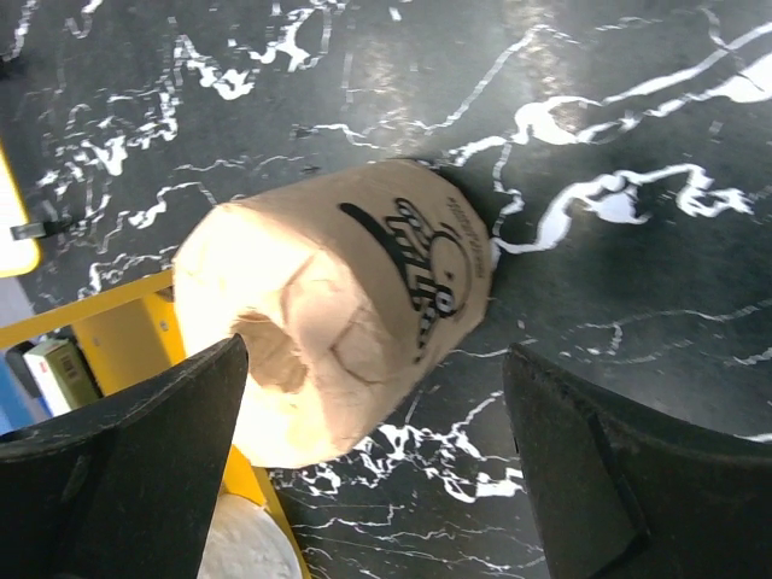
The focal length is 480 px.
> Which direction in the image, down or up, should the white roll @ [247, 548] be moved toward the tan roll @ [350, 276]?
Up.
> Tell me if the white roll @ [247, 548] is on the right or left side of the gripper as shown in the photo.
Left.
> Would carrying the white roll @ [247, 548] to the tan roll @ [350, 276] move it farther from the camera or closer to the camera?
Closer.
